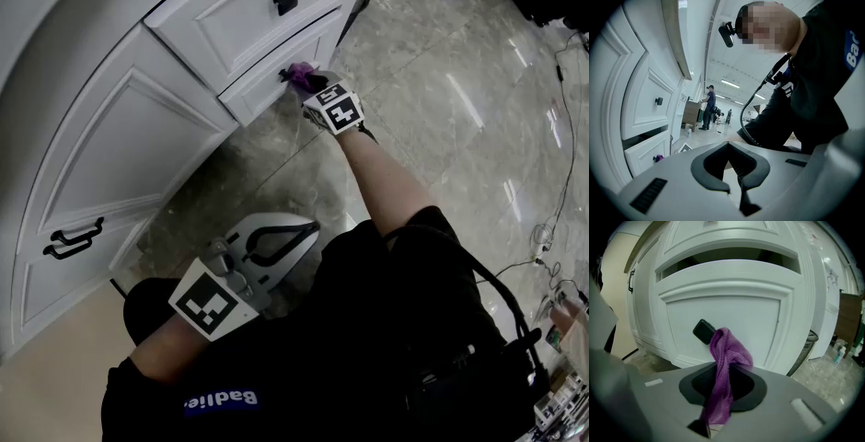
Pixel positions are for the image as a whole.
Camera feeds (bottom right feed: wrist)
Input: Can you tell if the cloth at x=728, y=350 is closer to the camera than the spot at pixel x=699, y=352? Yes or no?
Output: yes
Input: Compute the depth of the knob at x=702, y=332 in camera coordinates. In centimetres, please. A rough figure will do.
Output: 9 centimetres
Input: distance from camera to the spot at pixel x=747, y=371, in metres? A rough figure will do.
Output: 0.07 metres
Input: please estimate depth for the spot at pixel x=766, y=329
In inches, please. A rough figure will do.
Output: 4 inches
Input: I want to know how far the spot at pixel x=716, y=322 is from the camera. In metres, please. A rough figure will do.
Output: 0.10 metres
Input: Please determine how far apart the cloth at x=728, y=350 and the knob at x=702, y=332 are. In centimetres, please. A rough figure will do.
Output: 5 centimetres
